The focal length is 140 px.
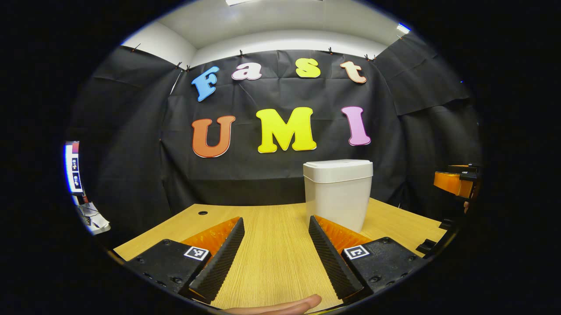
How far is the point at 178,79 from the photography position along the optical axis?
712mm

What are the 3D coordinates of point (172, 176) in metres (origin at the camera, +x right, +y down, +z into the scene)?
(-0.684, 0.104, 0.700)

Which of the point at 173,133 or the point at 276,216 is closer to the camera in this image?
the point at 276,216

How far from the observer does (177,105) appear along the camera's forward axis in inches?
27.96

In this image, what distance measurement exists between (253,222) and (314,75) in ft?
3.568

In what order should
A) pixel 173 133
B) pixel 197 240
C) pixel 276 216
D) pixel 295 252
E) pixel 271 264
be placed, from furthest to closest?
pixel 173 133 → pixel 276 216 → pixel 295 252 → pixel 271 264 → pixel 197 240

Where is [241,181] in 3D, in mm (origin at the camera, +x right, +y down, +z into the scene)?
(-210, 122, 738)

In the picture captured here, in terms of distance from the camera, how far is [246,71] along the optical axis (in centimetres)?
77.6

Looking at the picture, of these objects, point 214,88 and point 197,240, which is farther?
point 214,88

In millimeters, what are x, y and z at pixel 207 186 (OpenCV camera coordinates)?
(-418, 164, 725)

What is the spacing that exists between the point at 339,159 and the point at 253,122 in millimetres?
562

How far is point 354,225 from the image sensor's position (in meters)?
0.329

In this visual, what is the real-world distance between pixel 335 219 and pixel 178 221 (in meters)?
0.635

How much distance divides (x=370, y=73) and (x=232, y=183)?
4.528ft

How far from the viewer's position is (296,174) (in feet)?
2.482

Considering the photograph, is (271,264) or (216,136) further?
(216,136)

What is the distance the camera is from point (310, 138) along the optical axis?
777 mm

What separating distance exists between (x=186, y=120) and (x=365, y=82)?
1.329 meters

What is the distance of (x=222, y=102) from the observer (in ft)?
2.543

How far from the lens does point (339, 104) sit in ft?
2.607

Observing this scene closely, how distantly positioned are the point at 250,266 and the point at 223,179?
57.0 centimetres

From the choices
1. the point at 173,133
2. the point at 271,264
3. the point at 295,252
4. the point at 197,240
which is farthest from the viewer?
the point at 173,133

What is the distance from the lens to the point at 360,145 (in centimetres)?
76.2
